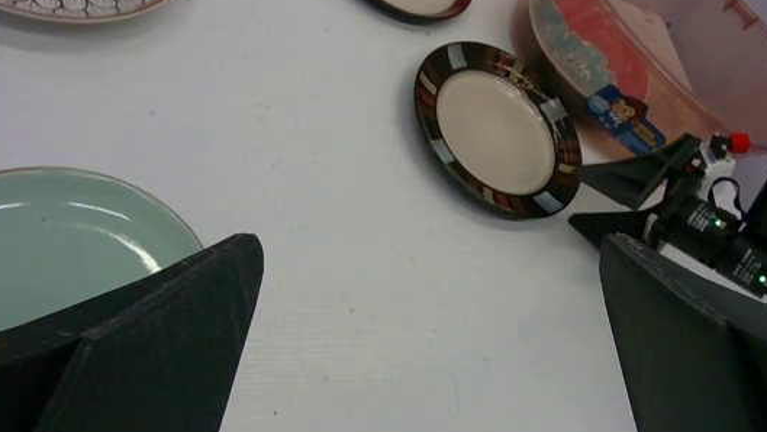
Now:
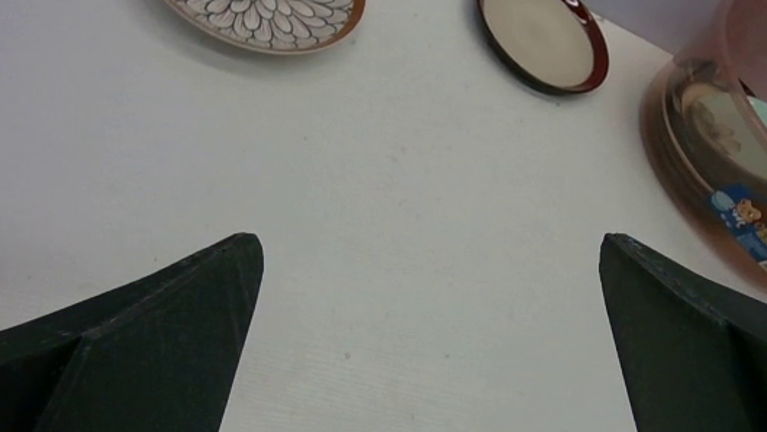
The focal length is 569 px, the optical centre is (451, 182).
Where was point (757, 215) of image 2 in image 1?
[631, 112]
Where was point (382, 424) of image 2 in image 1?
[294, 393]
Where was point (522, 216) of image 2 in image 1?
[407, 154]
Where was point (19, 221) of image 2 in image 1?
out of view
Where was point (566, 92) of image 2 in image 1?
[434, 19]
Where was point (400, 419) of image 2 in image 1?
[313, 384]
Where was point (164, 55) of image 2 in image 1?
out of view
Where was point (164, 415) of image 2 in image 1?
on the gripper
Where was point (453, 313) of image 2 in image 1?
[350, 266]
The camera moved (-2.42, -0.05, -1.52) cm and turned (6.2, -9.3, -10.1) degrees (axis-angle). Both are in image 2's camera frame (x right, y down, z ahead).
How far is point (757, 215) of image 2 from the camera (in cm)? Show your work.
Match in image 1: (631, 112)
Lens distortion: small
Without the rotation = (631, 112) rotated by (-6.2, 9.3, 10.1) degrees = (742, 214)
Disparity in x = 742 - 757 = -15 px
Pixels from centre = 742 - 451 = 291 px
Depth = (focal length × move right - pixels from centre × move ahead) / disparity = (569 × (-2.42) - 291 × (-1.52)) / (-15) = (-1376.98 - (-442.32)) / (-15) = -934.66 / (-15) = 62.3 cm
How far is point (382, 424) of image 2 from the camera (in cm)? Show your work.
Match in image 1: (294, 393)
Lens distortion: small
Without the rotation = (294, 393) rotated by (-6.2, 9.3, 10.1) degrees = (345, 433)
Disparity in x = 345 - 382 = -37 px
Pixels from centre = 345 - 451 = -106 px
Depth = (focal length × move right - pixels from centre × move ahead) / disparity = (569 × (-2.42) - (-106) × (-1.52)) / (-37) = (-1376.98 - 161.12) / (-37) = -1538.1 / (-37) = 41.6 cm
